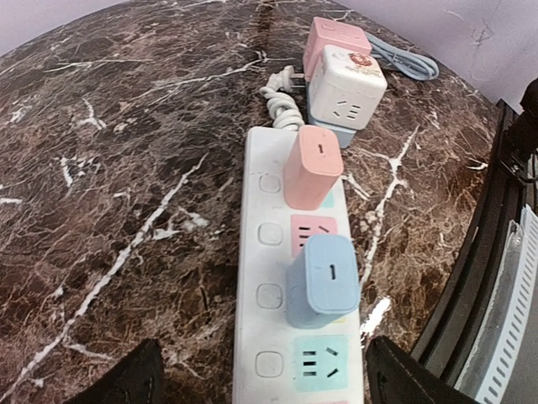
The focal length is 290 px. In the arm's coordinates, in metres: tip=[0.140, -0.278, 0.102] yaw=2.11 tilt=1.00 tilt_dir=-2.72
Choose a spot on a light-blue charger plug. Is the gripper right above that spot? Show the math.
Light-blue charger plug: pixel (322, 277)
Going straight down, the gripper lands at: (248, 361)
Gap right in the image ≈ 0.031 m
Gap up in the image ≈ 0.038 m
Image right, in the arm's axes = (cos(yaw), sin(yaw)) = (cos(2.11), sin(2.11)) = (-0.513, 0.858)
Image up, in the arm's axes = (-sin(yaw), cos(yaw)) = (-0.858, -0.513)
Move = gap right * image right + gap up * image up = 0.031 * (-0.513, 0.858) + 0.038 * (-0.858, -0.513) = (-0.049, 0.007) m
New position = tip + move = (0.140, -0.278) + (-0.049, 0.007) = (0.091, -0.271) m
Distance to move = sqrt((-0.049)^2 + 0.007^2) = 0.049 m
Lined up (within 0.02 m)? 0.049 >= 0.02, so no
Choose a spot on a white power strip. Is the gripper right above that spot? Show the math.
White power strip: pixel (284, 364)
Going straight down, the gripper lands at: (248, 361)
Gap right in the image ≈ 0.020 m
Gap up in the image ≈ -0.002 m
Image right, in the arm's axes = (cos(yaw), sin(yaw)) = (cos(2.11), sin(2.11)) = (-0.513, 0.858)
Image up, in the arm's axes = (-sin(yaw), cos(yaw)) = (-0.858, -0.513)
Move = gap right * image right + gap up * image up = 0.020 * (-0.513, 0.858) + (-0.002) * (-0.858, -0.513) = (-0.009, 0.018) m
New position = tip + move = (0.140, -0.278) + (-0.009, 0.018) = (0.131, -0.260) m
Distance to move = sqrt((-0.009)^2 + 0.018^2) = 0.02012 m
Lined up (within 0.02 m)? 0.02012 >= 0.02, so no
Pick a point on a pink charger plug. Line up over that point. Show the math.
Pink charger plug: pixel (314, 166)
Going straight down, the gripper lands at: (248, 361)
Gap right in the image ≈ 0.033 m
Gap up in the image ≈ 0.106 m
Image right, in the arm's axes = (cos(yaw), sin(yaw)) = (cos(2.11), sin(2.11)) = (-0.513, 0.858)
Image up, in the arm's axes = (-sin(yaw), cos(yaw)) = (-0.858, -0.513)
Move = gap right * image right + gap up * image up = 0.033 * (-0.513, 0.858) + 0.106 * (-0.858, -0.513) = (-0.108, -0.026) m
New position = tip + move = (0.140, -0.278) + (-0.108, -0.026) = (0.032, -0.304) m
Distance to move = sqrt((-0.108)^2 + (-0.026)^2) = 0.111 m
Lined up before the move (within 0.02 m)? 0.111 >= 0.02, so no
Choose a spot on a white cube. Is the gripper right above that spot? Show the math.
White cube: pixel (348, 84)
Going straight down, the gripper lands at: (248, 361)
Gap right in the image ≈ 0.073 m
Gap up in the image ≈ 0.196 m
Image right, in the arm's axes = (cos(yaw), sin(yaw)) = (cos(2.11), sin(2.11)) = (-0.513, 0.858)
Image up, in the arm's axes = (-sin(yaw), cos(yaw)) = (-0.858, -0.513)
Move = gap right * image right + gap up * image up = 0.073 * (-0.513, 0.858) + 0.196 * (-0.858, -0.513) = (-0.206, -0.038) m
New position = tip + move = (0.140, -0.278) + (-0.206, -0.038) = (-0.066, -0.316) m
Distance to move = sqrt((-0.206)^2 + (-0.038)^2) = 0.209 m
Lined up (within 0.02 m)? 0.209 >= 0.02, so no
